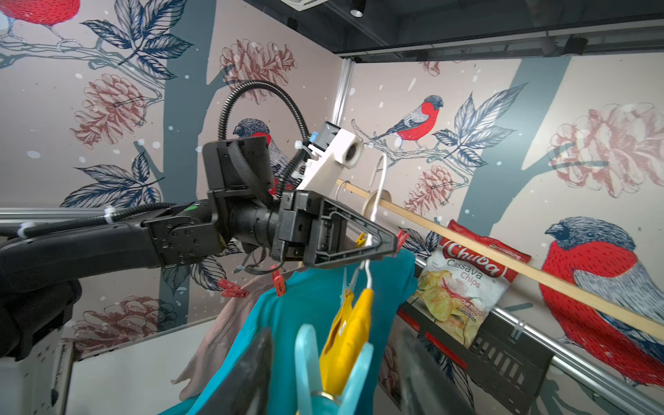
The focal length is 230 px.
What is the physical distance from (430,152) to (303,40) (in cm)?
52.8

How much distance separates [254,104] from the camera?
732 millimetres

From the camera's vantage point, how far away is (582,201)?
0.465m

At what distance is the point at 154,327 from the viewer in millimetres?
763

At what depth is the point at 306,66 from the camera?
795 mm

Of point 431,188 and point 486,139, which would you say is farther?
point 431,188

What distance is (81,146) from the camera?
52.1cm

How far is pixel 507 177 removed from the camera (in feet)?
1.825

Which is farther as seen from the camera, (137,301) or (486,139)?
(137,301)

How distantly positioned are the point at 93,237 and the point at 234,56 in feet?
1.916

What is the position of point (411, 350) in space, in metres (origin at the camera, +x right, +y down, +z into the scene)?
(0.026, 0.045, 0.078)

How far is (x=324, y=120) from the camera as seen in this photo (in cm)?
91.5

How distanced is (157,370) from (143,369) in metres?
0.037

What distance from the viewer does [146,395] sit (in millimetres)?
573

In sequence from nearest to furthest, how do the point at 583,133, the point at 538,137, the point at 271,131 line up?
the point at 583,133 < the point at 538,137 < the point at 271,131

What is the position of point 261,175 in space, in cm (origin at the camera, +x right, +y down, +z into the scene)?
(-8.2, -3.2, 26.7)

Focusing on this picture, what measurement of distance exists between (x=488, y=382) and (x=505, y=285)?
18.2 cm

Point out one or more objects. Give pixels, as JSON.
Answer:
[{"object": "blue pin", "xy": [311, 363]}]
